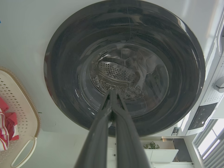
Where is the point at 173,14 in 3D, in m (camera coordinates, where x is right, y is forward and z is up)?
(0.135, 0.252, 0.154)

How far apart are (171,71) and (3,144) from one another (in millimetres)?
582

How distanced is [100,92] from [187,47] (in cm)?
32.2

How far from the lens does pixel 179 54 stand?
11.68 inches

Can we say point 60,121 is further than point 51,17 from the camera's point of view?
Yes

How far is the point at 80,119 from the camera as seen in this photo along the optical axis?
1.531 feet

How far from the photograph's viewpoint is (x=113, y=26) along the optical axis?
0.29 metres

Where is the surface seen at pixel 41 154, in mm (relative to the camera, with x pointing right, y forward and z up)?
(-428, 655, -428)

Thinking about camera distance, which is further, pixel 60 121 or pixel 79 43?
pixel 60 121

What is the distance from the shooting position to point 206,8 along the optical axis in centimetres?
25.7

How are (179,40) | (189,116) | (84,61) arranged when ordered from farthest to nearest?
(189,116) > (84,61) > (179,40)

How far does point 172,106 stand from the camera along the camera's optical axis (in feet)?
1.28

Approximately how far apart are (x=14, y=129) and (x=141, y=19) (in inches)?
21.32

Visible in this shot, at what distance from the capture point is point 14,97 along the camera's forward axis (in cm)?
38.7

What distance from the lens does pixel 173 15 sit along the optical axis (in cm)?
25.1

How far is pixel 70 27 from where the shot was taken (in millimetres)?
285

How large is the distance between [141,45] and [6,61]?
45.0 cm
